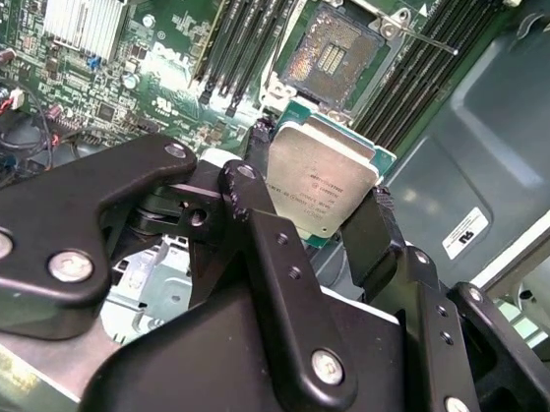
Query: Give me the range from the camera to the point at column 453, row 279. (Unit: m) No need to be exact. Reply in plain English.
Result: The depth at the point at column 453, row 279 is 0.20 metres.
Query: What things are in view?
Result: A black gripper, a processor, an empty socket, memory slots, a green circuit board and a grey metal case are in view.
Query: The point at column 66, row 249 is how far from the point at column 454, row 106, in m? No need to be exact. Reply in plain English.
Result: The point at column 66, row 249 lies at a distance from the point at column 454, row 106 of about 0.28 metres.
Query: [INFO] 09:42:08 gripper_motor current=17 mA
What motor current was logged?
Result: The logged motor current was 17 mA.
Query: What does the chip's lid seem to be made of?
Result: Silvery metal
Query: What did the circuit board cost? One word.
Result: Unknown
